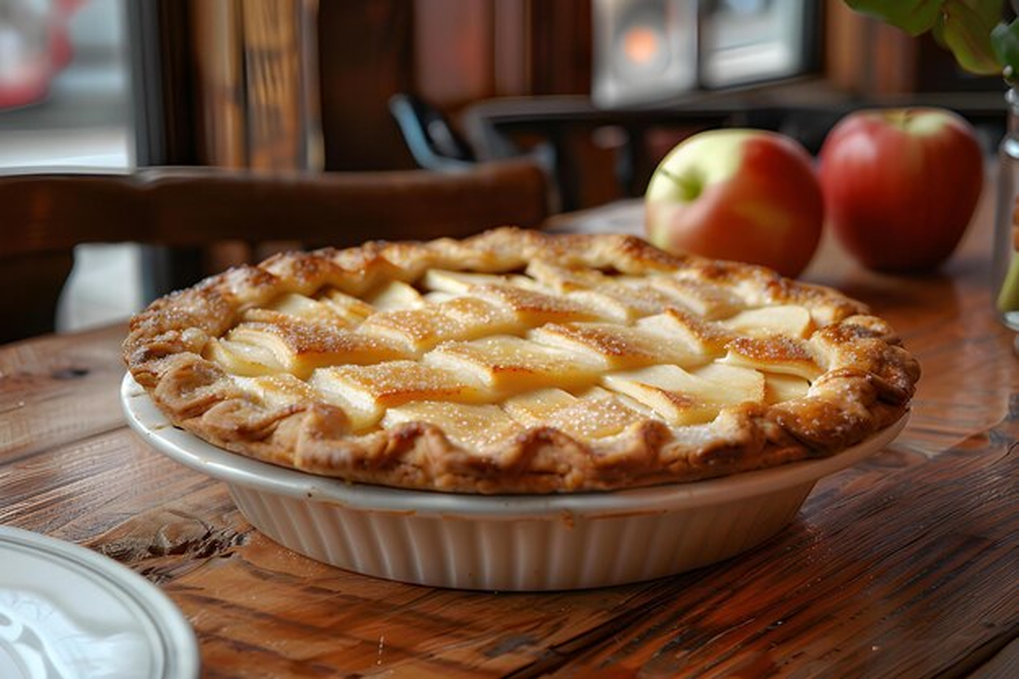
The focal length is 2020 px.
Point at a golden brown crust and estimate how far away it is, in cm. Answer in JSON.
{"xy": [534, 450], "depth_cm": 57.3}
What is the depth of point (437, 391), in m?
0.628
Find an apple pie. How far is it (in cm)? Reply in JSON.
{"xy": [521, 365], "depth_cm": 65.0}
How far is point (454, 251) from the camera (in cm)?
79.7
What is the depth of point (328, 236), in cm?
105.4
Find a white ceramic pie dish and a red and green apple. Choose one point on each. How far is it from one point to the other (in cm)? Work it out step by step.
White ceramic pie dish: at (498, 518), depth ≈ 57.0 cm
Red and green apple: at (738, 199), depth ≈ 92.9 cm
Gap in the image plane ≈ 15.8 cm
Depth gap = 92.9 − 57.0 = 35.9 cm
Distance = √(gap in the image plane² + depth gap²) = √(15.8² + 35.9²) = 39.2 cm
